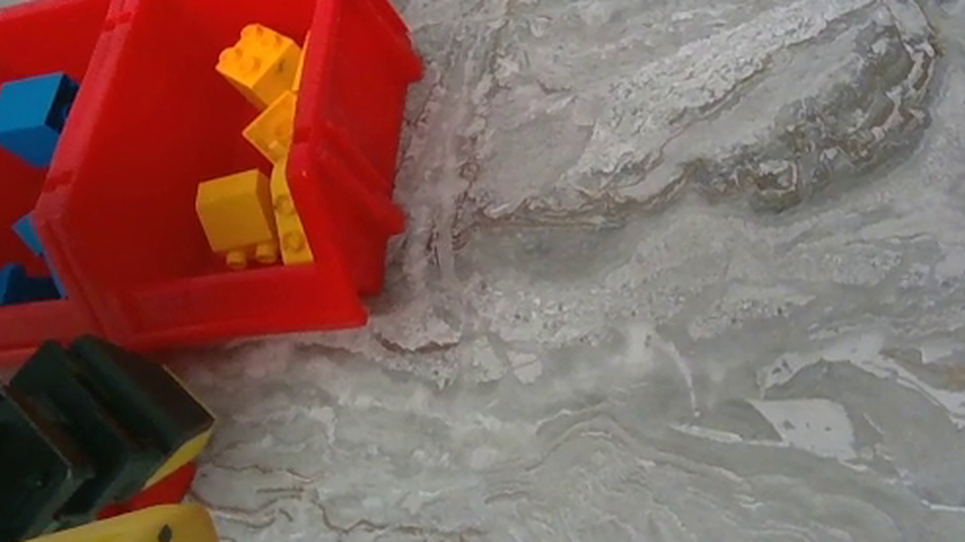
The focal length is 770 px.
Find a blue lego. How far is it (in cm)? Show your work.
Location: (30, 108)
Edge pixels: (13, 153), (43, 75)
Span in pixels = sqrt((43 - 13)^2 + (153 - 75)^2) = 84 px
Physical span: about 4.2 cm
Depth = focal length * physical span / span in pixels = 770 * 4.2 / 84 = 38.5 cm
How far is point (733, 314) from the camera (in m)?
0.290
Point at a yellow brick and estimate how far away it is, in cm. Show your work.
Location: (261, 65)
Edge pixels: (239, 89), (287, 37)
Span in pixels = sqrt((287 - 239)^2 + (89 - 37)^2) = 71 px
Physical span: about 3.4 cm
Depth = focal length * physical span / span in pixels = 770 * 3.4 / 71 = 36.9 cm
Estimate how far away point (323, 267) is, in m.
0.292
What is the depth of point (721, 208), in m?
0.312
